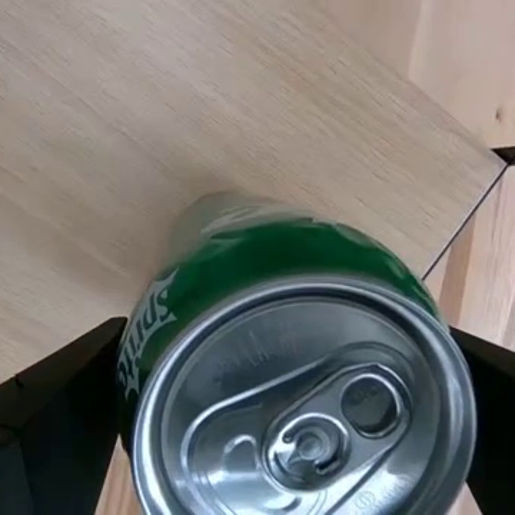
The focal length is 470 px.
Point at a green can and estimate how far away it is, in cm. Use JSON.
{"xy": [275, 286], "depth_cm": 6.6}
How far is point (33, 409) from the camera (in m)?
0.063
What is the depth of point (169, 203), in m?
0.187
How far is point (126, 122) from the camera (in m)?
0.181
